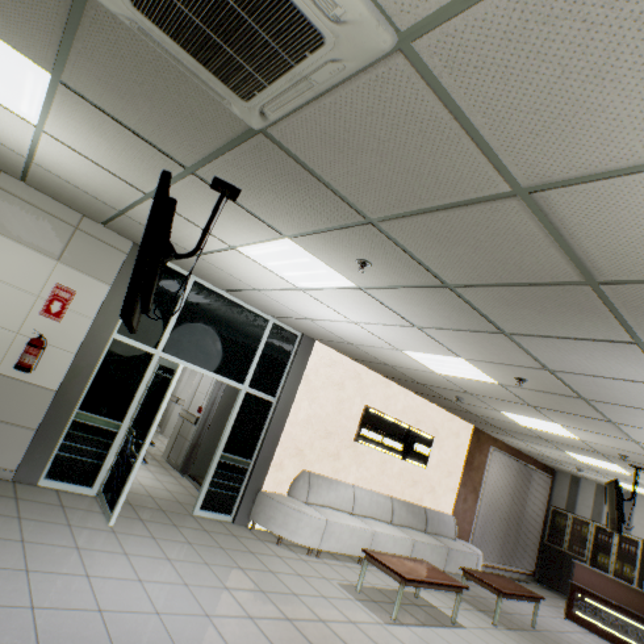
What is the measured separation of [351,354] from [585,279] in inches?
209

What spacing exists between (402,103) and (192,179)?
195cm

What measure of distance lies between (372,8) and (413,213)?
53.3 inches

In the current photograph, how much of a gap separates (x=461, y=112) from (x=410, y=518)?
9.17 metres

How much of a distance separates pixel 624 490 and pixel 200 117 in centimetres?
1524

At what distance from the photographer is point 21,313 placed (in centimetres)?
485

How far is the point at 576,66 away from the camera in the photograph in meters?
1.44

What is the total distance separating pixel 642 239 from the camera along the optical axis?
7.22 ft

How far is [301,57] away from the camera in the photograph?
1.66 metres

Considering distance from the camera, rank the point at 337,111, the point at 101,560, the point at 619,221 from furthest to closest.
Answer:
the point at 101,560 → the point at 619,221 → the point at 337,111

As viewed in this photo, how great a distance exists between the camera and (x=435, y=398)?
30.7 feet

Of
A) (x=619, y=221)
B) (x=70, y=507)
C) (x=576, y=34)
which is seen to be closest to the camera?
(x=576, y=34)

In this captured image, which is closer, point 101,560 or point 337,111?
point 337,111

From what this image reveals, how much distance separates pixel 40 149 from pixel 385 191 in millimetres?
3294

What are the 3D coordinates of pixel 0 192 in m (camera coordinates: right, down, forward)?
(-3.83, -1.55, 4.62)

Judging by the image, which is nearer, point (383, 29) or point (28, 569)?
point (383, 29)

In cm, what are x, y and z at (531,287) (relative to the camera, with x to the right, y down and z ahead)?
(145, -26, 306)

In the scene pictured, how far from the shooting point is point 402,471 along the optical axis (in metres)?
9.60

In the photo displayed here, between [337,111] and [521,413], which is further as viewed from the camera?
[521,413]

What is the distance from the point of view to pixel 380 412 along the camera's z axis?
29.4ft

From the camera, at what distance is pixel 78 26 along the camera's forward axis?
1.97 meters

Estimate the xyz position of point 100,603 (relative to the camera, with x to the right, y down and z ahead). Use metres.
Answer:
(-1.78, 2.24, 3.39)

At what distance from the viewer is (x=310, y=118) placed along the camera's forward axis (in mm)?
2085
